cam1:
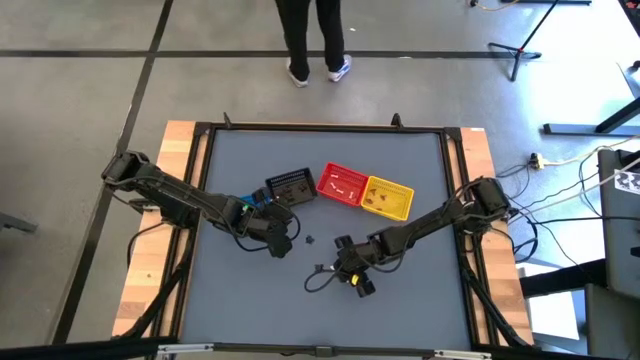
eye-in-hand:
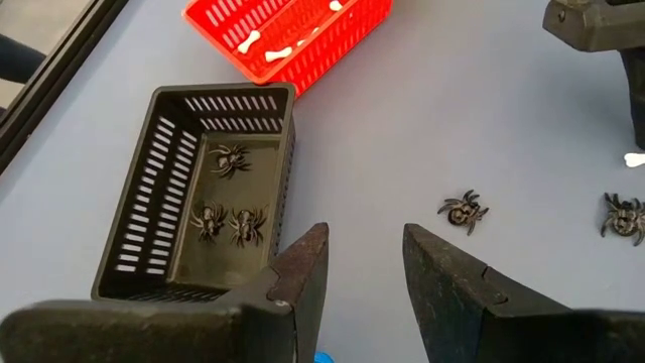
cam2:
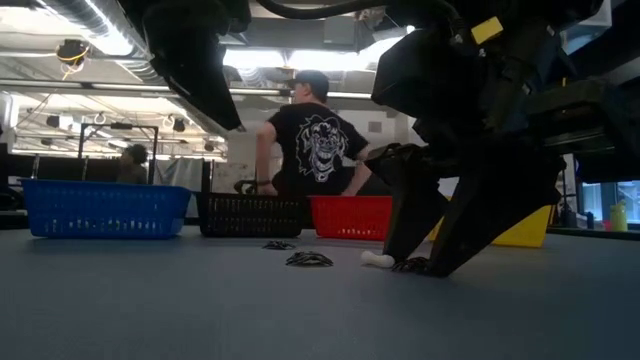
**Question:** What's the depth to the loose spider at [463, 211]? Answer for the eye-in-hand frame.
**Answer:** 22.4 cm

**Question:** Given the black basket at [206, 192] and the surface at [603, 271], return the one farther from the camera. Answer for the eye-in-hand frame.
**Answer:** The black basket at [206, 192]

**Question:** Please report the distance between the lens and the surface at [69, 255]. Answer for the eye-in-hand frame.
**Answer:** 28.1 cm

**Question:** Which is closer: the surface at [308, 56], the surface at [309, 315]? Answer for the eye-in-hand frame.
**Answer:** The surface at [309, 315]

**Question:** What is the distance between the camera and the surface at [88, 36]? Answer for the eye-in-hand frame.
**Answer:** 35.9 cm

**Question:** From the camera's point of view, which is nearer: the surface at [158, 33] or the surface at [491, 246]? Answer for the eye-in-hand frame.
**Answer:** The surface at [491, 246]

